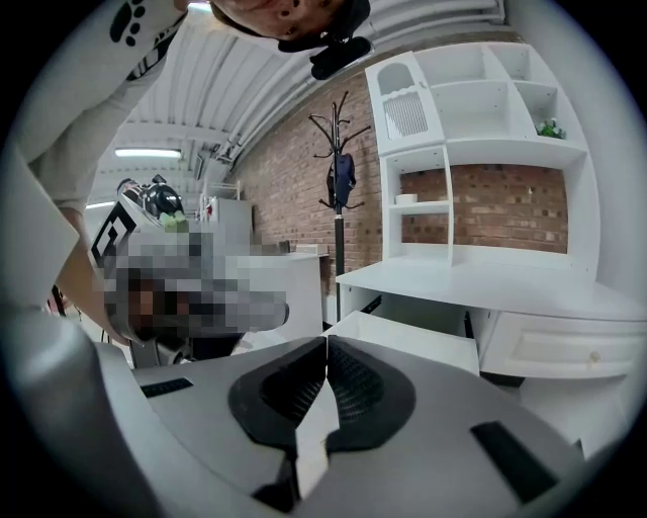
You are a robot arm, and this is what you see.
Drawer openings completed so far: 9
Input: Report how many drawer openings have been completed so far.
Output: 9 drawer openings have been completed so far.
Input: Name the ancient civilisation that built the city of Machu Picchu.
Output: Machu Picchu was built by the Inca civilisation.
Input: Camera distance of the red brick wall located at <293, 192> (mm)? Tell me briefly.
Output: Looks like 1489 mm.
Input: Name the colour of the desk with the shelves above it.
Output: The desk is white.
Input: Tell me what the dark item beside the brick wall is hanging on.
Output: The coat stand
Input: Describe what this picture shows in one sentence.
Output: A wide-angle view past a gripper's dark jaws shows a room with a white desk and shelving unit, a coat stand, a brick wall and a person leaning in at the upper left.
